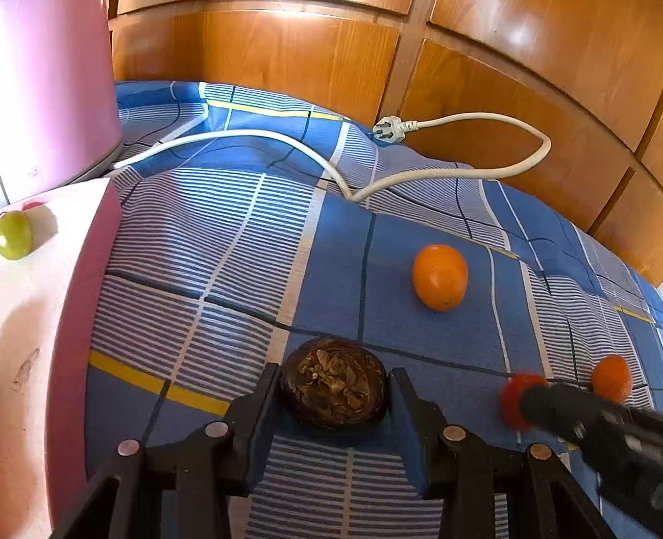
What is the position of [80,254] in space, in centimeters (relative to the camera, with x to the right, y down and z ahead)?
(-11.1, -1.0, 9.9)

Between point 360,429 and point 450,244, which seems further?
point 450,244

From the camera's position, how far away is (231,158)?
0.709 feet

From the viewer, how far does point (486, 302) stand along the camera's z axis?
0.590 feet

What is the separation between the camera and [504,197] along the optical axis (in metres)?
0.303

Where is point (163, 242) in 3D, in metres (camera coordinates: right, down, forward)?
(-0.094, -0.017, 0.150)

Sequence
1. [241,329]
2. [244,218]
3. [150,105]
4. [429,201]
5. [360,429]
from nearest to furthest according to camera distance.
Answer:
[360,429], [241,329], [244,218], [429,201], [150,105]

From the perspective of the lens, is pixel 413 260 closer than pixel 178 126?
Yes

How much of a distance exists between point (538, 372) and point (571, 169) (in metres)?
0.326

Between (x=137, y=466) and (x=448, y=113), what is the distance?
382mm

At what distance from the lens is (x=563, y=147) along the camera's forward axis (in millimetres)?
287

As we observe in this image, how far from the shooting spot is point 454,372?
0.139 m

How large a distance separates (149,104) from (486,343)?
0.418m

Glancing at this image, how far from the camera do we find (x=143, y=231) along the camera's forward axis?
0.503ft

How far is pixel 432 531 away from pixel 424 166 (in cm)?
30.1

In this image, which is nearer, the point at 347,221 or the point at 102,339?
the point at 102,339

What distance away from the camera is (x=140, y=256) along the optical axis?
0.460 ft

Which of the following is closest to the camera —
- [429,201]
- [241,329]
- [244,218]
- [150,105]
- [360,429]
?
[360,429]

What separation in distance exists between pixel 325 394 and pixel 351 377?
0.011m

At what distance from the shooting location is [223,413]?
3.95 inches

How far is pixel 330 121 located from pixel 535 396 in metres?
0.303

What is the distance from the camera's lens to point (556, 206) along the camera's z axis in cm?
34.5

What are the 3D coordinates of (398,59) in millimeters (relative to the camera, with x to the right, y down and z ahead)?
(72, -233, 267)
